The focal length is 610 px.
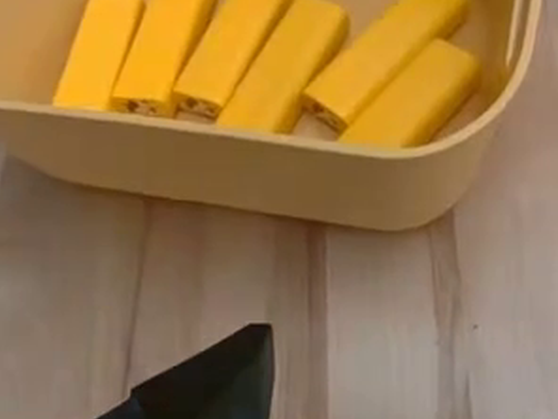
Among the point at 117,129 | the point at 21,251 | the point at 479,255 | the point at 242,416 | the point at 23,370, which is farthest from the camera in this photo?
the point at 21,251

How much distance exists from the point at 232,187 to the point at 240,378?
12.6cm

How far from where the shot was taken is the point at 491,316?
0.201 m

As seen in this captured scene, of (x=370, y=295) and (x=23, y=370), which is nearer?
(x=370, y=295)

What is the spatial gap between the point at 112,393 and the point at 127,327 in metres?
0.024

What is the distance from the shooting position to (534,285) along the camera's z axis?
7.93 inches

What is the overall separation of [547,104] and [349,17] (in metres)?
0.093

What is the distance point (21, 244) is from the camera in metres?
0.260

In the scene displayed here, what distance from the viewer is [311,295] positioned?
0.723 ft

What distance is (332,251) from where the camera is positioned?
0.741 ft

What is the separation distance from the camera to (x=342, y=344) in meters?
0.210

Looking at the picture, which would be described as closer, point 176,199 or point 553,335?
point 553,335

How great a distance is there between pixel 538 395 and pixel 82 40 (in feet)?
0.758

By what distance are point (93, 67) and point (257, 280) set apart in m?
0.117

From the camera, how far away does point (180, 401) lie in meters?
0.077

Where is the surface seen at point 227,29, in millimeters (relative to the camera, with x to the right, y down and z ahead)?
(-20, -74, 261)

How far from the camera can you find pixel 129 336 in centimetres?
23.1

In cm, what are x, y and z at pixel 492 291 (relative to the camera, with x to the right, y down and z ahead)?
(7.5, 2.9, 20.4)

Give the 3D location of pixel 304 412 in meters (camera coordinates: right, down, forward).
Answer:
(0.009, 0.068, 0.203)

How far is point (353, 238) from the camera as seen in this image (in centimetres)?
22.6

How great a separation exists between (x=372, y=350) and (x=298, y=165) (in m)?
0.076

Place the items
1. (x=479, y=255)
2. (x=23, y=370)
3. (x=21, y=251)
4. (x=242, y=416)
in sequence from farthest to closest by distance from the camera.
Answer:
(x=21, y=251)
(x=23, y=370)
(x=479, y=255)
(x=242, y=416)
